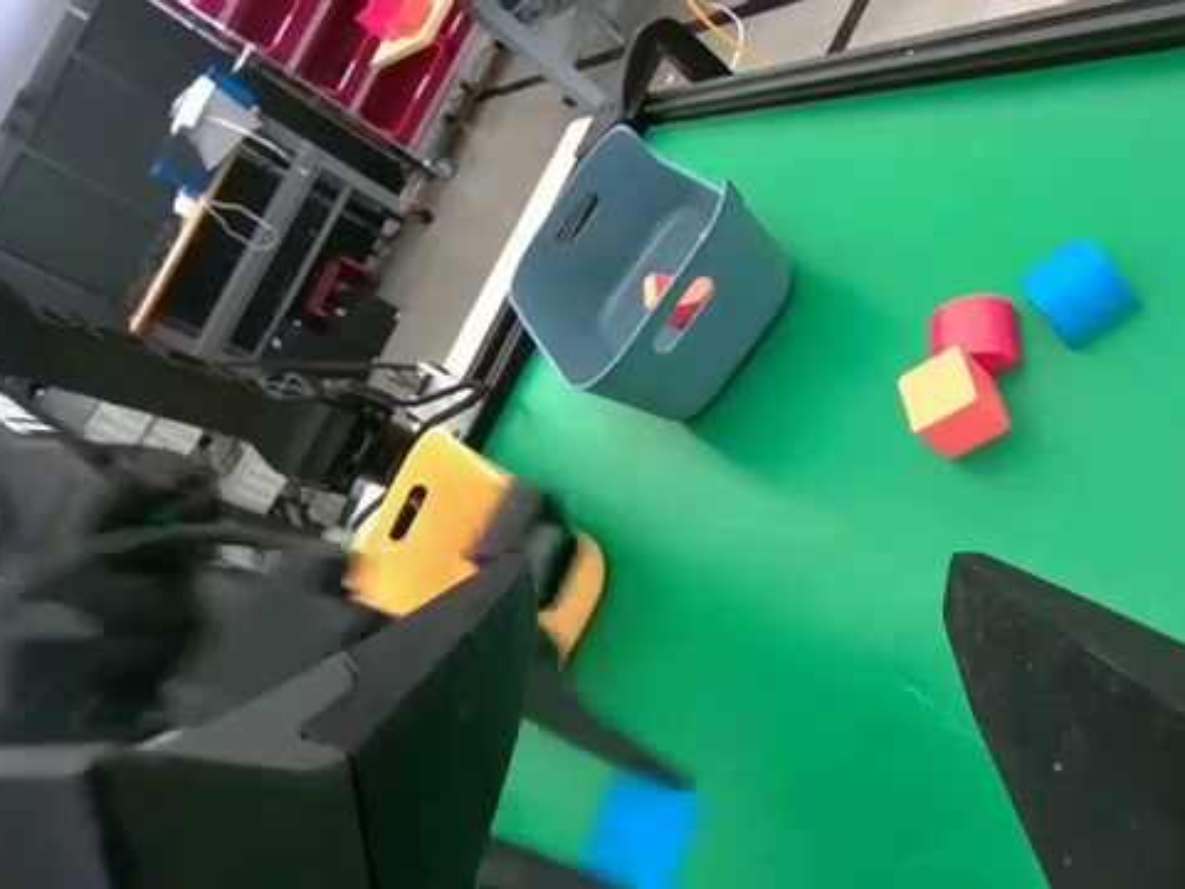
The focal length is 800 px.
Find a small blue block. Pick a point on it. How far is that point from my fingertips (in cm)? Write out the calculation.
Where the fingertips would meet: at (736, 581), depth ~ 10.9 cm
Small blue block: at (1077, 287), depth ~ 31.0 cm
Forward = object depth - fingertip depth = 31.0 - 10.9 = 20.1 cm
Right of the fingertips ~ 15.3 cm
Down from the fingertips ~ -8.0 cm
Distance = sqrt(forward**2 + right**2 + down**2) = sqrt(20.1**2 + 15.3**2 + (-8.0)**2) = 26.5 cm
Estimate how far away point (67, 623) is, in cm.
21.8
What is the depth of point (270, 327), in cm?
359.2
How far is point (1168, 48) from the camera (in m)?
0.34
